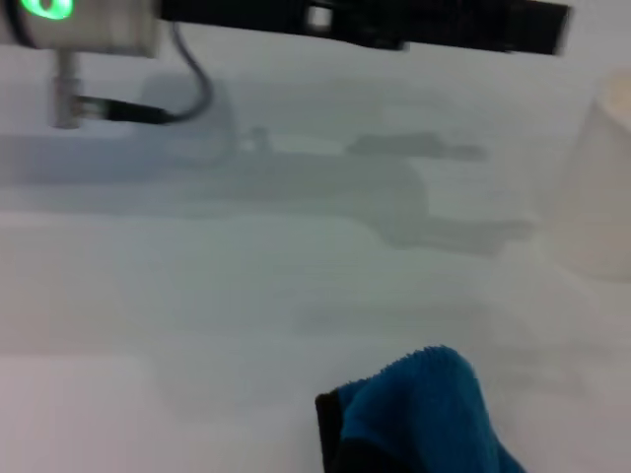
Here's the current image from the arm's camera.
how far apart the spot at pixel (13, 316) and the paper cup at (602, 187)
25.0 cm
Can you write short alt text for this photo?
A blurry view of a robot arm with a black gripper reaching over a pale surface.
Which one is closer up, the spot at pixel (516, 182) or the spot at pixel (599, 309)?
the spot at pixel (599, 309)
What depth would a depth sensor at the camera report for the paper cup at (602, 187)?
26.2 cm
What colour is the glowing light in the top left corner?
Green
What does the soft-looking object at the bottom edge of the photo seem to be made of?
Fabric
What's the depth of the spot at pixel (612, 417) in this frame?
24.4 cm
